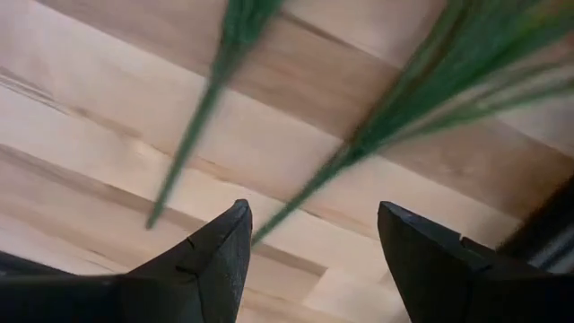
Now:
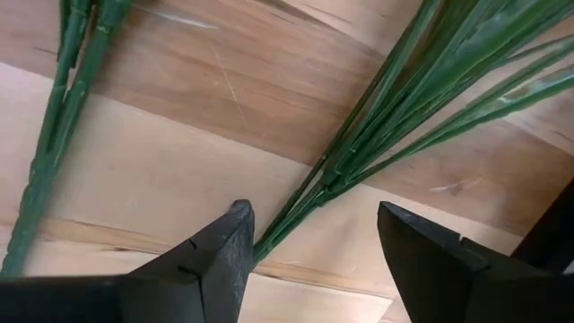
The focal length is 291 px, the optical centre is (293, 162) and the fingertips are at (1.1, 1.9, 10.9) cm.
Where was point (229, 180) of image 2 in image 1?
[294, 143]
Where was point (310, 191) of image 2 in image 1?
[342, 157]
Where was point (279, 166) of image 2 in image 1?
[324, 138]
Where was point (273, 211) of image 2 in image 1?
[317, 167]
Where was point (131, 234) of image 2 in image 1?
[233, 172]
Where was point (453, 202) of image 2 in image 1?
[456, 182]
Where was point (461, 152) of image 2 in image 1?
[461, 144]
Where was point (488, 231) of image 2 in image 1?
[488, 210]
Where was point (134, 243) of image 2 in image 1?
[234, 177]
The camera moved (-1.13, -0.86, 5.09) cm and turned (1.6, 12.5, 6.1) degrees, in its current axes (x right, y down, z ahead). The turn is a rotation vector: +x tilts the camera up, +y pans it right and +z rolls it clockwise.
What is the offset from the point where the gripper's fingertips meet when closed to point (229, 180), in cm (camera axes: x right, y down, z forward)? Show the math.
Same point in image 1: (294, 143)
Lens distortion: small
With the camera's turn undone = (294, 143) rotated by (-1.6, -12.5, -6.1) degrees = (228, 154)
Disparity in y = 154 − 180 = -26 px
Pixels from centre = 154 − 162 = -8 px
Depth = (focal length × move down − pixels from centre × move ahead) ÷ disparity = (291 × (-0.86) − (-8) × 5.09) ÷ (-26) = (-250.26 − (-40.72)) ÷ (-26) = -209.54 ÷ (-26) = 8.1 cm
Right of the camera = (x − centre x) × depth ÷ focal length = (229 − 293) × 8.1 ÷ 291 = -1.8 cm
Down from the camera = (y − centre y) × depth ÷ focal length = (180 − 162) × 8.1 ÷ 291 = 0.5 cm
Offset = (right, down, depth) − fingertips = (-1.8, 0.5, 8.1) − (1.1, 1.9, 10.9) = (-2.9, -1.4, -2.8) cm
Is that point where the fingertips would close? no
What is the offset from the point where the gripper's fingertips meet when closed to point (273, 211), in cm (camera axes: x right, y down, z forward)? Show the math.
Same point in image 1: (317, 167)
Lens distortion: small
With the camera's turn undone = (317, 167) rotated by (-1.6, -12.5, -6.1) degrees = (254, 176)
Disparity in y = 176 − 211 = -35 px
Pixels from centre = 176 − 162 = 14 px
Depth = (focal length × move down − pixels from centre × move ahead) ÷ disparity = (291 × (-0.86) − 14 × 5.09) ÷ (-35) = (-250.26 − 71.26) ÷ (-35) = -321.52 ÷ (-35) = 9.2 cm
Right of the camera = (x − centre x) × depth ÷ focal length = (273 − 293) × 9.2 ÷ 291 = -0.6 cm
Down from the camera = (y − centre y) × depth ÷ focal length = (211 − 162) × 9.2 ÷ 291 = 1.5 cm
Offset = (right, down, depth) − fingertips = (-0.6, 1.5, 9.2) − (1.1, 1.9, 10.9) = (-1.7, -0.4, -1.7) cm
Is that point where the fingertips would close? yes
